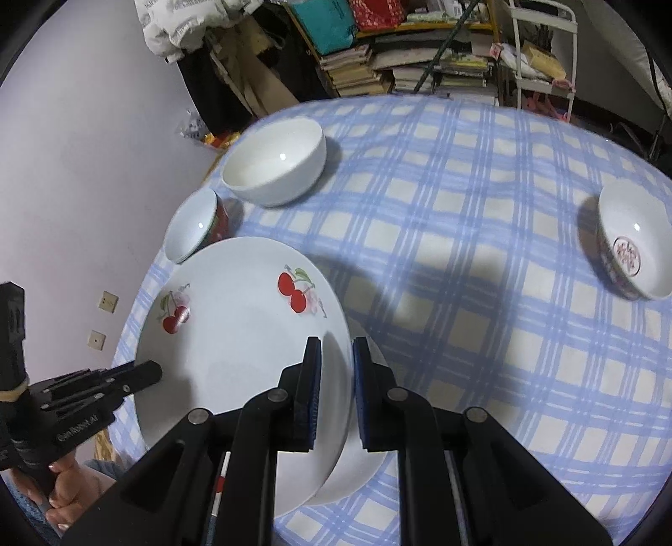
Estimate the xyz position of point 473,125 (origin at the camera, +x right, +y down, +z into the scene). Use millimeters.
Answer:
(176, -195, 252)

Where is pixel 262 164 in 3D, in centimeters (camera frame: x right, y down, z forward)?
(-10.1, -16.0, 32.6)

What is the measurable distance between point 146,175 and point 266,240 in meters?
1.160

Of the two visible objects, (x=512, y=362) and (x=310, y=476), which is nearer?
(x=310, y=476)

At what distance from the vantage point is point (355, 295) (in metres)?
0.226

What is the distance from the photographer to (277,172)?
1.102ft

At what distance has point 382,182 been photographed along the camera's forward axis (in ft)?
0.849

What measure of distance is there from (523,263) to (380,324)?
13.4 cm

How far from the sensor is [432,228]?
0.220 meters

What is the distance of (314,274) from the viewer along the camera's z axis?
0.137 meters

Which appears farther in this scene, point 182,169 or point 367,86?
point 182,169

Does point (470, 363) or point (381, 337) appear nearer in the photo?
point (470, 363)

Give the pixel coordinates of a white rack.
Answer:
(542, 51)

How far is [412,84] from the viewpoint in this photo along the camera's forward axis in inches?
29.03

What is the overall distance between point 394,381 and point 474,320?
126 mm

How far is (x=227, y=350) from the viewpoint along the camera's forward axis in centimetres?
17.0

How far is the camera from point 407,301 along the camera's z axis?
0.676 feet

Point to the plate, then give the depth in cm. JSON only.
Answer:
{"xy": [235, 336], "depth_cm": 17.1}

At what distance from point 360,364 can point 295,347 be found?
0.062 m
